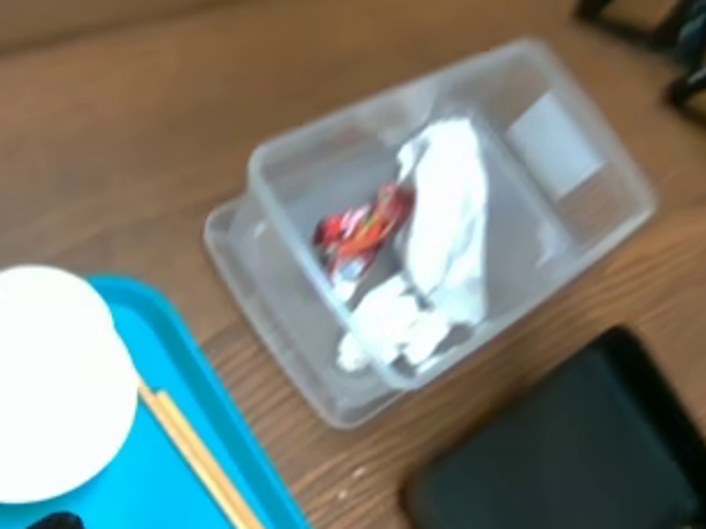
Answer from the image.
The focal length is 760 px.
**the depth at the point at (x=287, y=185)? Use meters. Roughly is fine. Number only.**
0.59

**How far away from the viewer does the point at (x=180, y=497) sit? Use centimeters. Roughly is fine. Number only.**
48

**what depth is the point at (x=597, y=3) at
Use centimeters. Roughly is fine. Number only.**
33

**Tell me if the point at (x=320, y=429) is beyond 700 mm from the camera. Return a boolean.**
false

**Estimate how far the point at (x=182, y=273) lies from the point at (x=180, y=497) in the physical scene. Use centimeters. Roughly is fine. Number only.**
16

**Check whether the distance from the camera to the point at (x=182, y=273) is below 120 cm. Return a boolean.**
true

